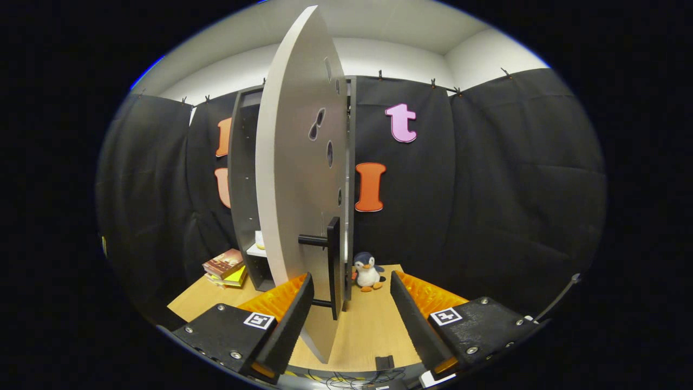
<question>Find the depth of the spot at (422, 243). In centimetres, please. Return JSON.</question>
<answer>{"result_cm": 101.9}</answer>
<question>What depth does the camera see the small plush penguin at pixel (368, 271) at (centimetres)? Return JSON.</question>
<answer>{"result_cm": 73.9}</answer>
<question>The spot at (438, 314) is how far from the camera (centimetres)? Return JSON.</question>
<answer>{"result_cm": 6.7}</answer>
<question>What is the depth value of the spot at (385, 81) (centimetres)? Return JSON.</question>
<answer>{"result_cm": 85.0}</answer>
<question>Need depth of the spot at (456, 274) from the camera. In centimetres, please. Return JSON.</question>
<answer>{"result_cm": 91.7}</answer>
